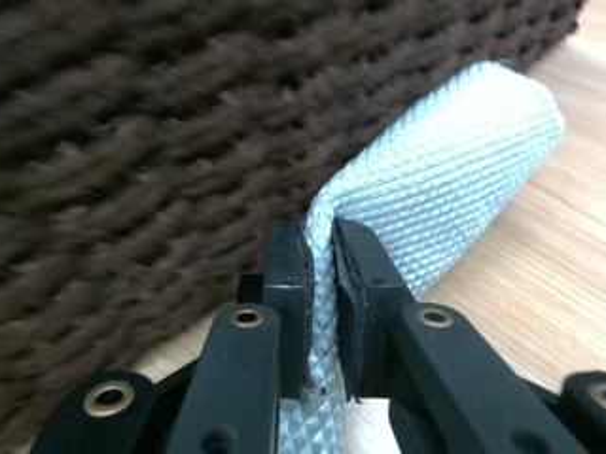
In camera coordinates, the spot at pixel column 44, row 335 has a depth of 0.101 metres.
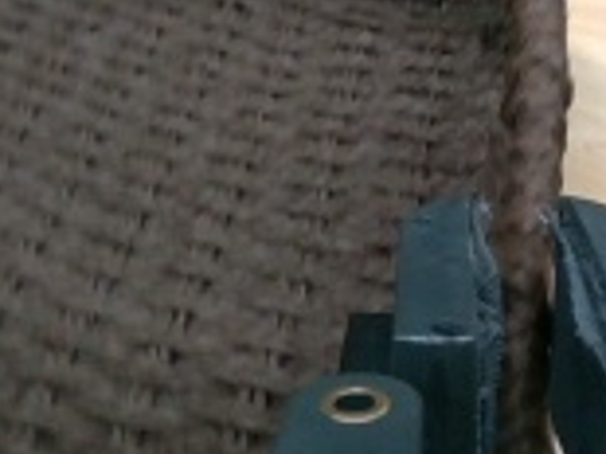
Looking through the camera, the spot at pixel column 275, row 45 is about 0.298 metres away.
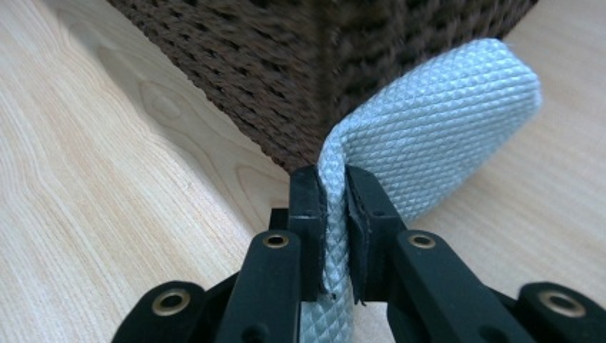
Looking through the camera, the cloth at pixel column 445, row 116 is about 0.098 metres away.
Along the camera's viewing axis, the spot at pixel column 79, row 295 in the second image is 0.241 metres out.
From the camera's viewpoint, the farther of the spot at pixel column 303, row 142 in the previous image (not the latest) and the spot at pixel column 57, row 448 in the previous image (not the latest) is the spot at pixel column 303, row 142 in the previous image (not the latest).
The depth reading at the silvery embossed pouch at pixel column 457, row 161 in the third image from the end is 0.119 metres.
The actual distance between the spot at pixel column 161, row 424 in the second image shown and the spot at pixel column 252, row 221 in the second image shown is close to 0.065 metres.
